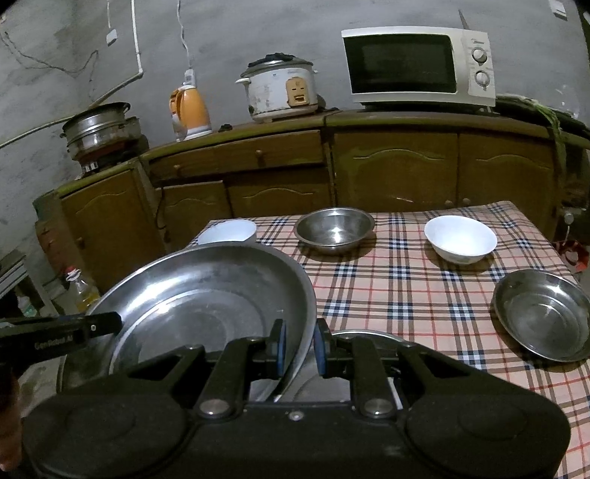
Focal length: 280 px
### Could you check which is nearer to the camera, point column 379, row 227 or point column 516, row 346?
Point column 516, row 346.

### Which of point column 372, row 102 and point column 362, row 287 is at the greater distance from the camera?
Point column 372, row 102.

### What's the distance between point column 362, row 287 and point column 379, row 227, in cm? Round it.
21 centimetres.

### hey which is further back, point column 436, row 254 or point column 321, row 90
Point column 321, row 90.

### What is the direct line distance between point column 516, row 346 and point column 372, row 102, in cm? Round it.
75 centimetres.

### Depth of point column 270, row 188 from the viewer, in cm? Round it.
92 centimetres.

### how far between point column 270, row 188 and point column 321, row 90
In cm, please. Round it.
59 centimetres.

